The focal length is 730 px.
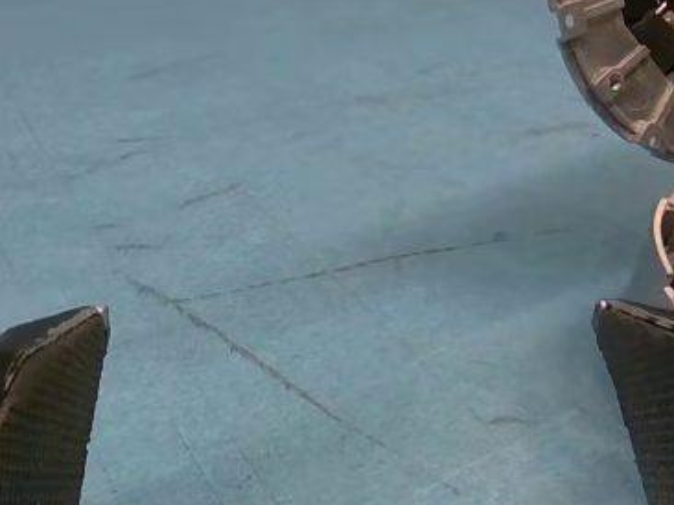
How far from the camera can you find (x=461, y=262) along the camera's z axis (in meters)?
0.192

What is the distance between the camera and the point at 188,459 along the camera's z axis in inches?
5.39

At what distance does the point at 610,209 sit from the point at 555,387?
7.9 centimetres

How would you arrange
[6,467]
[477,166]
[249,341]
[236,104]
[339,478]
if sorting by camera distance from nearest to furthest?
1. [6,467]
2. [339,478]
3. [249,341]
4. [477,166]
5. [236,104]

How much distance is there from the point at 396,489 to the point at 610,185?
0.440 feet

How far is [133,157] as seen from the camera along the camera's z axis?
22.6 centimetres

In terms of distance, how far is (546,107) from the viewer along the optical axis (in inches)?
10.55

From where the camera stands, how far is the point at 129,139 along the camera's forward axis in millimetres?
236

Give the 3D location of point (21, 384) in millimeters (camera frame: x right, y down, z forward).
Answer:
(-33, 14, 74)

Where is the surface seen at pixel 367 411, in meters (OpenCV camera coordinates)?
(0.006, 0.033, 0.149)

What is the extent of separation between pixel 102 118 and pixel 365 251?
11.3cm

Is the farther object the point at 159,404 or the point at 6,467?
the point at 159,404

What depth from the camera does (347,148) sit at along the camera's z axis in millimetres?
238

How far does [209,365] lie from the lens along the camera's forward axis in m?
0.157

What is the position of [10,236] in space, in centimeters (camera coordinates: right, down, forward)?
(-8.8, -0.4, 19.0)

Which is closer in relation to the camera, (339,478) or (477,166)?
(339,478)

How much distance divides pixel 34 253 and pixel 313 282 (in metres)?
0.073

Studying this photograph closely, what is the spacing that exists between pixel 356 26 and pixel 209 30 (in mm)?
65

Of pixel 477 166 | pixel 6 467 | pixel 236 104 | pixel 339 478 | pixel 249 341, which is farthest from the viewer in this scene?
pixel 236 104

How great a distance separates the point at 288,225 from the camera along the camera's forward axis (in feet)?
0.659

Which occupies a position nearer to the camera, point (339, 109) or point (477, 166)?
point (477, 166)

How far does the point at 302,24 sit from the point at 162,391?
0.717 feet

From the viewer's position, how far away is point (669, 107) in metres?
0.168
